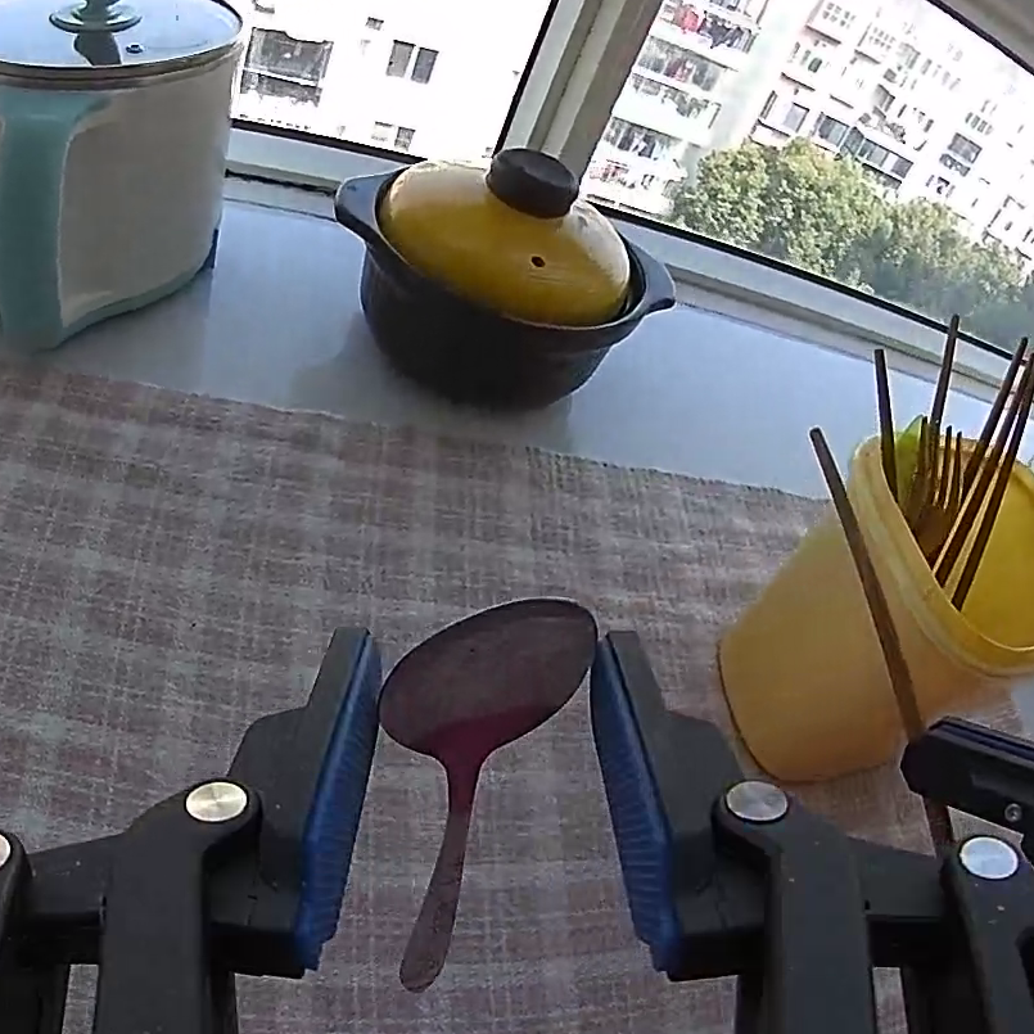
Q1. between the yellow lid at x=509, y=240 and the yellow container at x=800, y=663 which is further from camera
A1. The yellow lid.

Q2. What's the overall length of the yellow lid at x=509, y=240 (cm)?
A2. Around 14.2 cm.

